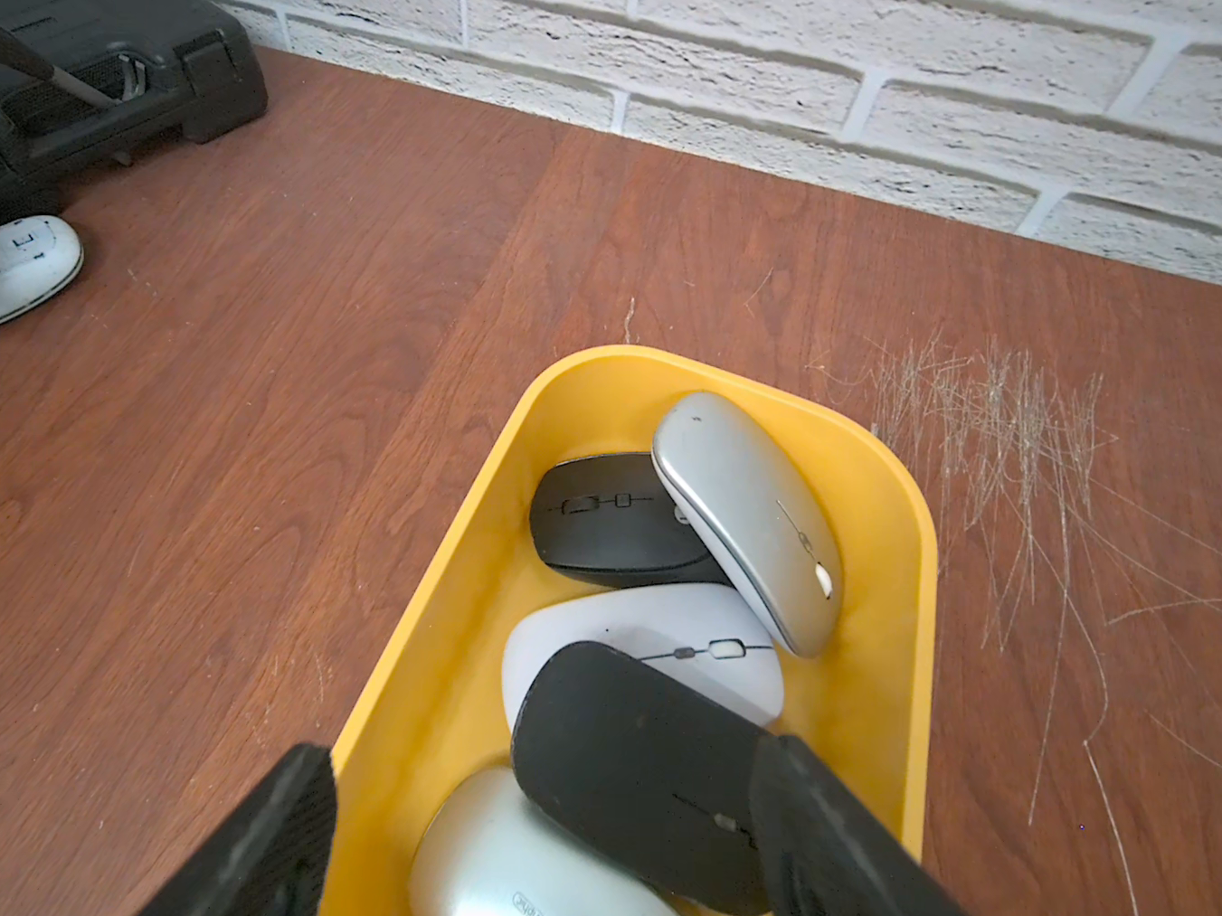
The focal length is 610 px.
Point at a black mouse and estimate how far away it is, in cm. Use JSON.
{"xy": [611, 535], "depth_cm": 26.4}
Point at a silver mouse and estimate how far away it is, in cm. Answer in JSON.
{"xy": [732, 478], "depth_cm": 23.8}
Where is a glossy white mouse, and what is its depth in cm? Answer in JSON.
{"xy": [689, 629], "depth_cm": 24.3}
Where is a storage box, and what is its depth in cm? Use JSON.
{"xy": [424, 731], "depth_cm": 23.7}
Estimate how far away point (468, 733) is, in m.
0.24
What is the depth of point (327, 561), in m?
0.28
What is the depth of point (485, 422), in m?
0.33
